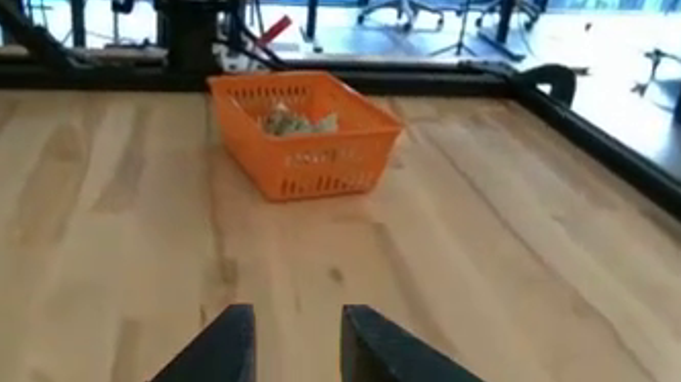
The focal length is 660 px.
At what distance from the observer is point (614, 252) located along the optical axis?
1.576 ft

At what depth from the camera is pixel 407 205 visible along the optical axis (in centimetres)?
51.2

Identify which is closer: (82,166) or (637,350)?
(637,350)

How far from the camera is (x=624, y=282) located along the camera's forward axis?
44.4 cm

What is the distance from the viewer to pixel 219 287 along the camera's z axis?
0.385 meters

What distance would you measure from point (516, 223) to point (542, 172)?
111mm

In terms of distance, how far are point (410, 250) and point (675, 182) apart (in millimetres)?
252

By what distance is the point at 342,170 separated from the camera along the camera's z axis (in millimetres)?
498

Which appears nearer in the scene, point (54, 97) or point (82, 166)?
point (82, 166)

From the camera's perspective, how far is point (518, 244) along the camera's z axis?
1.559 feet

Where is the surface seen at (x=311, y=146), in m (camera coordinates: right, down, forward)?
(-0.022, -0.031, 0.476)

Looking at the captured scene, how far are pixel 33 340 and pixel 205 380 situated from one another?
0.945 feet

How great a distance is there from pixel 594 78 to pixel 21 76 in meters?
3.722

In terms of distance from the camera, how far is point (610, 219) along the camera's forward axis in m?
0.525

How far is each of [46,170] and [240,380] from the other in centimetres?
48.2

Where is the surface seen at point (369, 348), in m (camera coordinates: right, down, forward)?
(0.004, 0.022, 0.093)

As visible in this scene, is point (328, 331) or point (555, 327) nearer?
point (328, 331)

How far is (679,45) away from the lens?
13.315ft

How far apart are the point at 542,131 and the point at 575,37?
12.749ft

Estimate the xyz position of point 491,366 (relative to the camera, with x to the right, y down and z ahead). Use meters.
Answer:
(0.076, 0.090, 0.349)

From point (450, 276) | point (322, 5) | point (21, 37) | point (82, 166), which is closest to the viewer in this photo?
point (450, 276)

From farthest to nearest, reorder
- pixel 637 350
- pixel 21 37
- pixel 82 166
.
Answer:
pixel 21 37, pixel 82 166, pixel 637 350

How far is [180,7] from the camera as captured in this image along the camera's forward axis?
0.690 m
